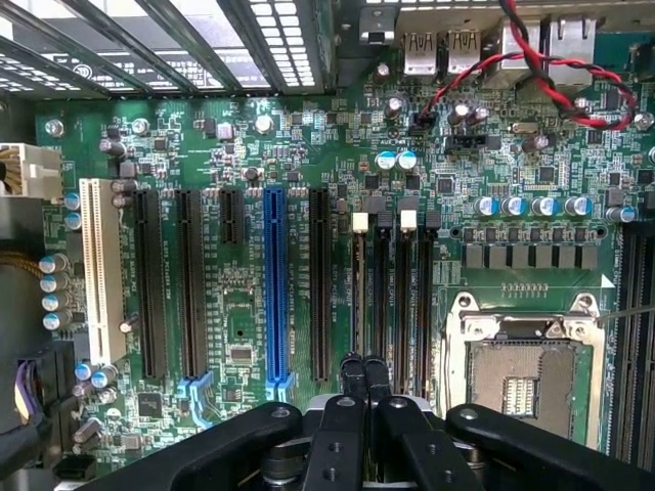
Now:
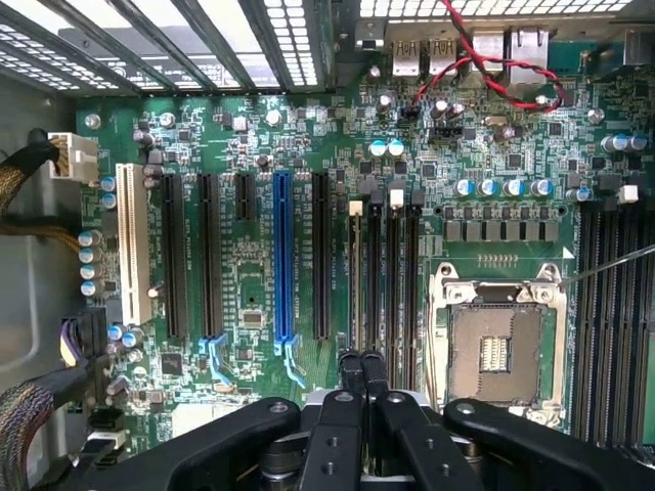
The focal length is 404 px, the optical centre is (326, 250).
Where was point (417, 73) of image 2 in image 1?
[433, 71]
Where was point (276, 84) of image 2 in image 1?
[266, 84]
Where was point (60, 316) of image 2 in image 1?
[17, 357]
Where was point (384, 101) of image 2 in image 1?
[394, 105]
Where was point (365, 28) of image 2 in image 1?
[372, 17]
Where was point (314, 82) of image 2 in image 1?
[311, 82]
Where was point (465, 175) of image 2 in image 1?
[487, 191]
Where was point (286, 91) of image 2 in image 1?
[278, 93]
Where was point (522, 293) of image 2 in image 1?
[553, 327]
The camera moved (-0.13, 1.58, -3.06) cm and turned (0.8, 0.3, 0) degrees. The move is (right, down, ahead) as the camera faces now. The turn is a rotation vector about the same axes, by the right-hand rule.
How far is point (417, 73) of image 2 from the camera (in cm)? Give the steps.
In image 1: (433, 71)
Lens distortion: small
With the camera's turn undone = (433, 71) rotated by (-0.8, -0.3, 0) degrees = (430, 78)
Shift in x = 430 - 417 = 13 px
Pixels from centre = 430 - 326 = 104 px
Depth = (focal length * move right - pixels from centre * move ahead) / shift = (404 * (-0.13) - 104 * (-3.06)) / 13 = (-52.52 - (-318.24)) / 13 = 265.72 / 13 = 20.4 cm
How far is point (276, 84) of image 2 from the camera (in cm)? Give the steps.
In image 1: (266, 84)
Lens distortion: small
With the camera's turn undone = (266, 84) rotated by (-0.8, -0.3, 0) degrees = (264, 90)
Shift in x = 264 - 276 = -12 px
Pixels from centre = 264 - 326 = -62 px
Depth = (focal length * move right - pixels from centre * move ahead) / shift = (404 * (-0.13) - (-62) * (-3.06)) / (-12) = (-52.52 - 189.72) / (-12) = -242.24 / (-12) = 20.2 cm
